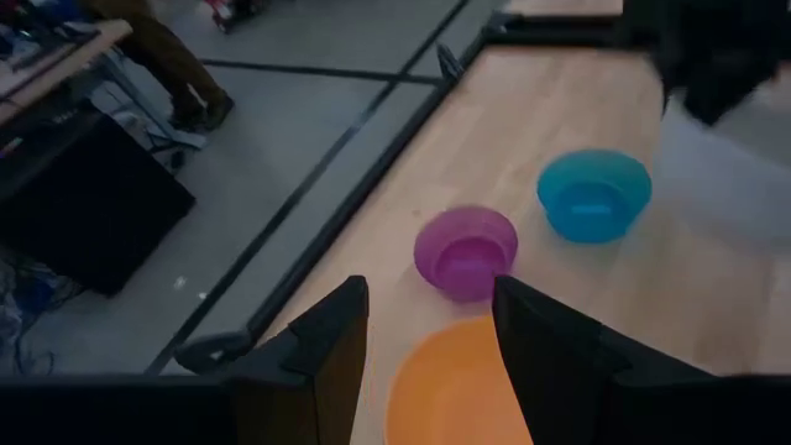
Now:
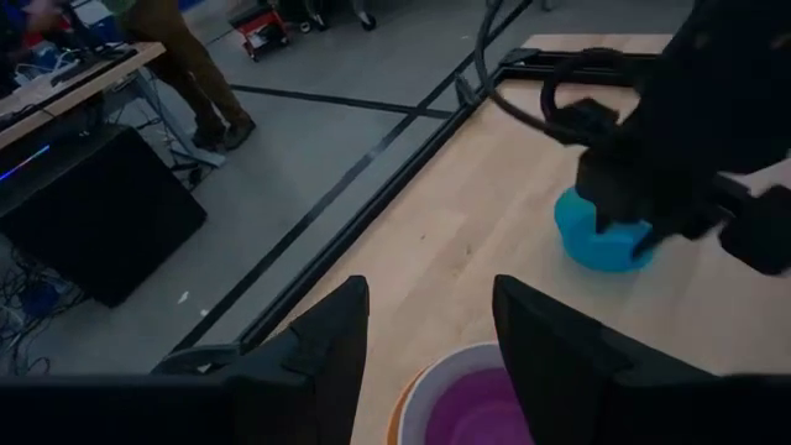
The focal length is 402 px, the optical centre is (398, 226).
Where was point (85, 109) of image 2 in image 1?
[52, 97]
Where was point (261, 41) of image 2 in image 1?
[230, 11]
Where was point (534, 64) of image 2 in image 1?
[516, 30]
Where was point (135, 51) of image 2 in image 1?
[98, 31]
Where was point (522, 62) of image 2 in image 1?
[503, 28]
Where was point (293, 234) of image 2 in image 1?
[283, 212]
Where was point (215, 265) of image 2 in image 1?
[208, 248]
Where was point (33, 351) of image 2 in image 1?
[36, 346]
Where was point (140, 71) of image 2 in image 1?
[106, 53]
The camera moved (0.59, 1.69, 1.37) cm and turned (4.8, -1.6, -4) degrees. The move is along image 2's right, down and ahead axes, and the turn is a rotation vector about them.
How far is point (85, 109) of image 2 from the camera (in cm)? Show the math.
Same point in image 1: (52, 97)
Lens distortion: small
Without the rotation = (52, 97) rotated by (-4.8, 1.6, 4) degrees = (87, 114)
Parallax in y = 114 − 109 = 5 px, too small to triangulate
Depth by eye ≈ 188.4 cm
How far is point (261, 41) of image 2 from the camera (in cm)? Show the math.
Same point in image 1: (230, 11)
Lens distortion: small
Without the rotation = (230, 11) rotated by (-4.8, 1.6, 4) degrees = (263, 44)
Parallax in y = 44 − 41 = 3 px, too small to triangulate
Depth by eye ≈ 345.4 cm
